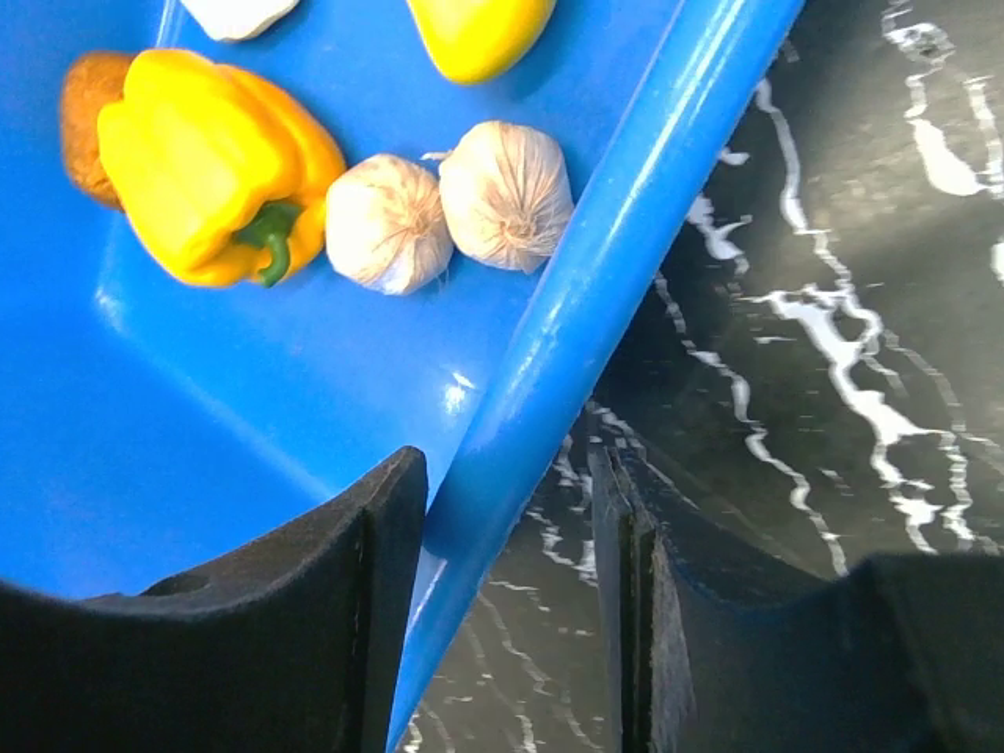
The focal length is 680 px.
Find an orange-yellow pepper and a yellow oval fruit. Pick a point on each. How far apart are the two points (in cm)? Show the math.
Orange-yellow pepper: pixel (220, 157), depth ≈ 22.3 cm
Yellow oval fruit: pixel (479, 32), depth ≈ 18.9 cm
Difference across the image ≈ 9.2 cm
Depth difference = 22.3 - 18.9 = 3.4 cm
Total distance = sqrt(difference across the image^2 + depth difference^2) = sqrt(9.2^2 + 3.4^2) = 9.8 cm
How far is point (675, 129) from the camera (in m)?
0.119
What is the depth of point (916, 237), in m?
0.207
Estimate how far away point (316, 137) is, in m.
0.240
